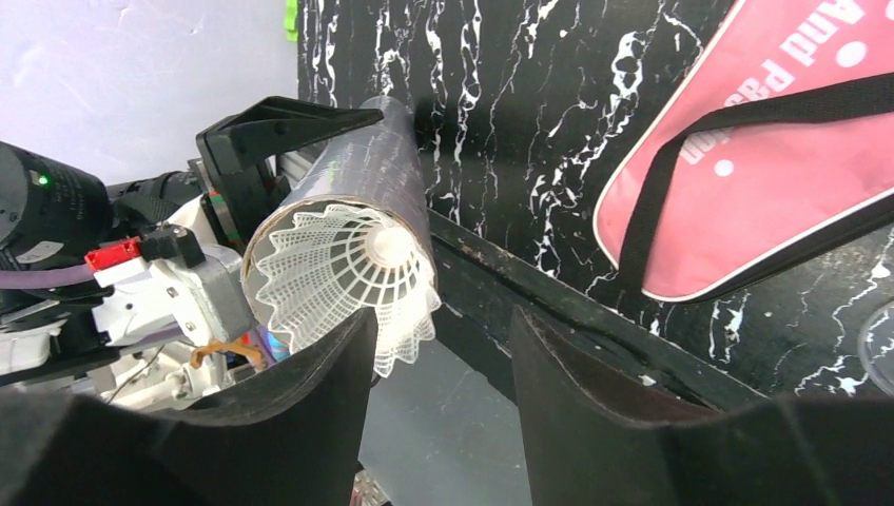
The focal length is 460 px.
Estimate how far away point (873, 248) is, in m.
0.242
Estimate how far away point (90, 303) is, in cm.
30.2
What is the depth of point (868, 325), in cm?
25.0
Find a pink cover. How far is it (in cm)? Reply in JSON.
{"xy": [774, 179], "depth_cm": 25.8}
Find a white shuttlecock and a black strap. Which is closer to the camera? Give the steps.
White shuttlecock: at (349, 264), depth ≈ 18.7 cm
Black strap: at (861, 97), depth ≈ 22.4 cm
Depths: 18.7 < 22.4
Answer: white shuttlecock
